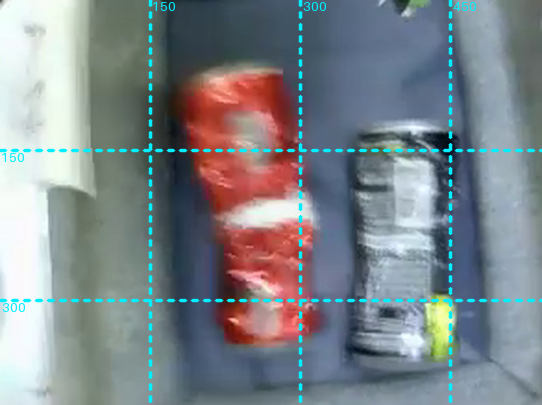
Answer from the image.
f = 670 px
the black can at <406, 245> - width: 42 millimeters
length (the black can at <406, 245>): 105 millimeters
